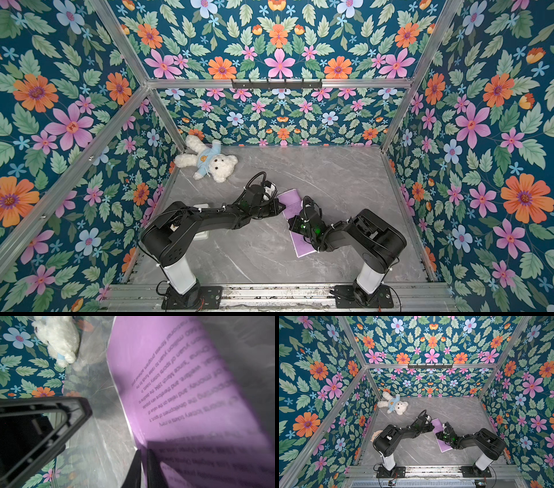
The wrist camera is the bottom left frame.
Say whether the white teddy bear at (57, 338) is left of the gripper. Answer yes or no. yes
From the hand camera, give the white teddy bear at (57, 338)'s vertical offset from the gripper centerline. Round it. Don't use digits. eleven centimetres up
How much farther forward along the gripper's axis is the white teddy bear at (57, 338) than the fingertips? Round it. Don't use digits. twenty-eight centimetres
